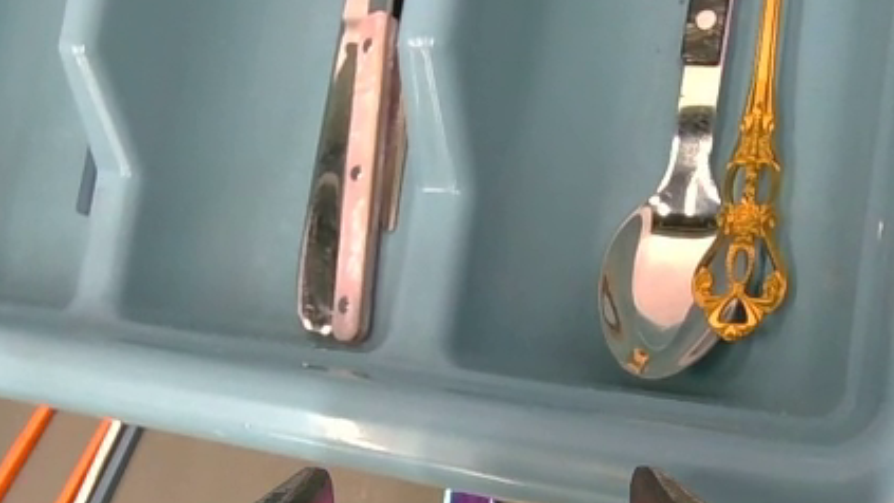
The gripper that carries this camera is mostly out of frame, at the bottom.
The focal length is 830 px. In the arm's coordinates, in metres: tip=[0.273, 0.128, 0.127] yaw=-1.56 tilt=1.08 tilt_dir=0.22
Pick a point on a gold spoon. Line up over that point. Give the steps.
Gold spoon: pixel (747, 222)
Going straight down, the gripper lands at: (526, 489)
Error right in the image: about 0.042 m
Error up in the image: about 0.077 m
Image right, in the arm's axes = (cos(yaw), sin(yaw)) = (cos(-1.56), sin(-1.56)) = (0.011, -1.000)
Image up, in the arm's axes = (-sin(yaw), cos(yaw)) = (1.000, 0.011)
Move = error right * image right + error up * image up = 0.042 * (0.011, -1.000) + 0.077 * (1.000, 0.011) = (0.077, -0.041) m
Target = tip + move = (0.273, 0.128) + (0.077, -0.041) = (0.350, 0.087) m
Distance to move = sqrt(0.077^2 + (-0.041)^2) = 0.087 m
Lined up before the move (within 0.02 m)? 0.087 >= 0.02, so no
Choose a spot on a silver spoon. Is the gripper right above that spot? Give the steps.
Silver spoon: pixel (658, 332)
Going straight down, the gripper lands at: (526, 489)
Error right in the image: about 0.017 m
Error up in the image: about 0.045 m
Image right, in the arm's axes = (cos(yaw), sin(yaw)) = (cos(-1.56), sin(-1.56)) = (0.011, -1.000)
Image up, in the arm's axes = (-sin(yaw), cos(yaw)) = (1.000, 0.011)
Move = error right * image right + error up * image up = 0.017 * (0.011, -1.000) + 0.045 * (1.000, 0.011) = (0.045, -0.017) m
Target = tip + move = (0.273, 0.128) + (0.045, -0.017) = (0.318, 0.111) m
Distance to move = sqrt(0.045^2 + (-0.017)^2) = 0.048 m
Lined up (within 0.02 m)? 0.048 >= 0.02, so no
